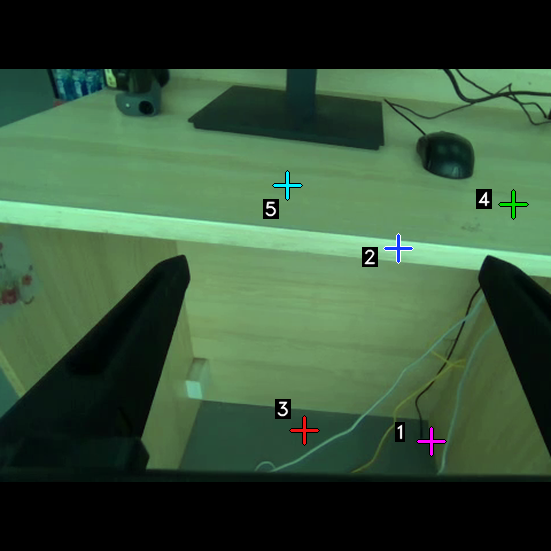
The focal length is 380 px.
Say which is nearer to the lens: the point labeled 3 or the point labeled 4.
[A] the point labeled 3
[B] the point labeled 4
B
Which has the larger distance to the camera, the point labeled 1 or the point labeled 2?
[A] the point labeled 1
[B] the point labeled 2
A
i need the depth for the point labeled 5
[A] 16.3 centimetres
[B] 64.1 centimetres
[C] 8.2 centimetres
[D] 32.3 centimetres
D
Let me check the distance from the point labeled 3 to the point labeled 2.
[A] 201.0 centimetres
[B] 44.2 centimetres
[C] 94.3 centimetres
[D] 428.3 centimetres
C
